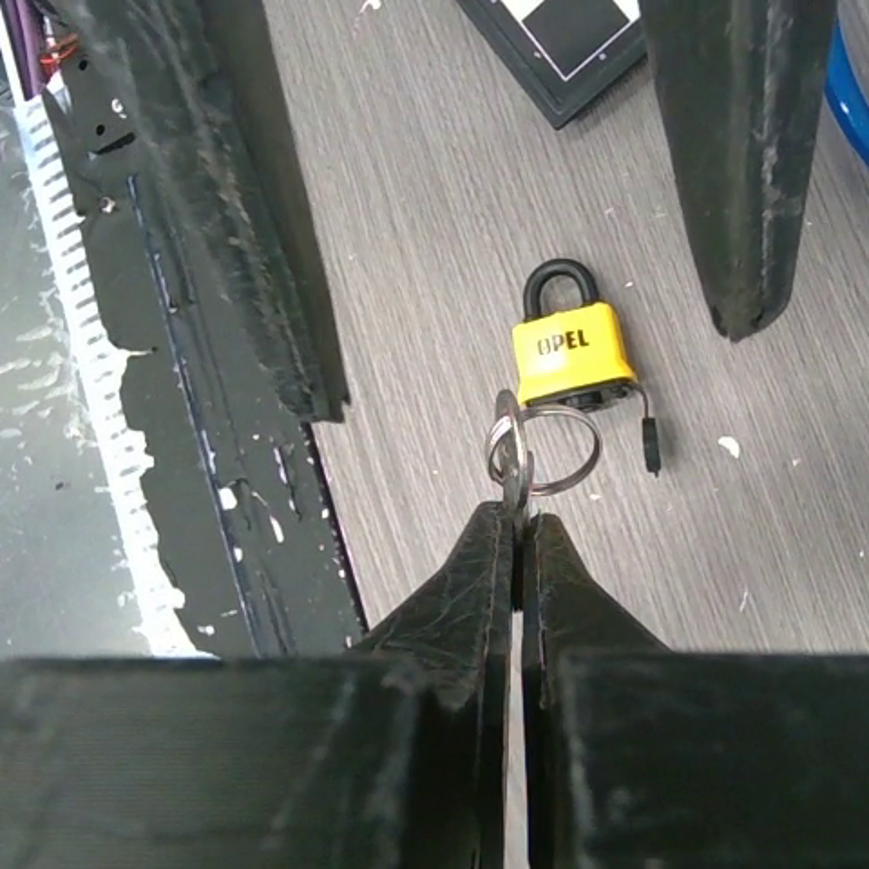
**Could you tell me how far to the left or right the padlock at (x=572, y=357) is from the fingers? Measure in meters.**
0.018 m right or so.

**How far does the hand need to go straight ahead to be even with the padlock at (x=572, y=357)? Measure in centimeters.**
I'd say 15.1 cm.

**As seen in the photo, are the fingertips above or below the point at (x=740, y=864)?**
In the photo, the fingertips are above the point at (x=740, y=864).

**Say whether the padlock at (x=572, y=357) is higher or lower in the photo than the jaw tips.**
In the photo, the padlock at (x=572, y=357) appears higher than the jaw tips.

